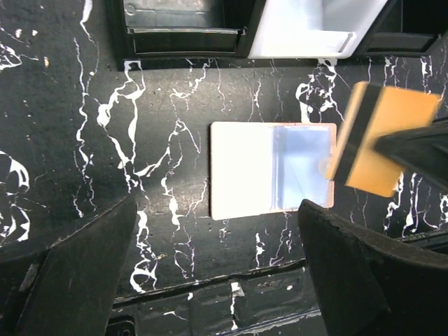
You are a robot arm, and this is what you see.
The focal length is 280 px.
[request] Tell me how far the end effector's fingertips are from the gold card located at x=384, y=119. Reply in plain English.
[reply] That's about 14.6 centimeters.
